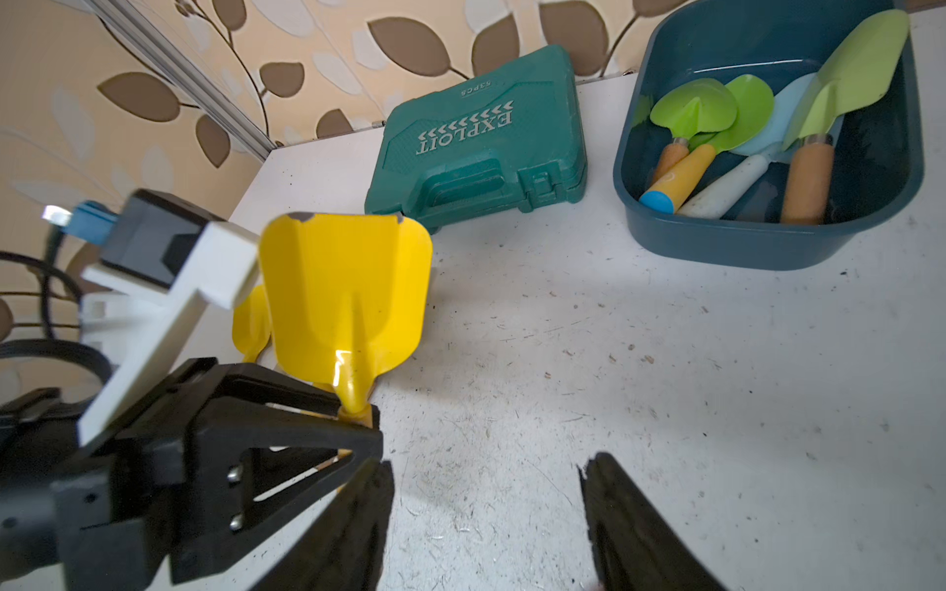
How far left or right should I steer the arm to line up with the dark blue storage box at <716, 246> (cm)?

16.3 centimetres right

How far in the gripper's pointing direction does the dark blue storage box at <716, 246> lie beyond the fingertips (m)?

0.159 metres

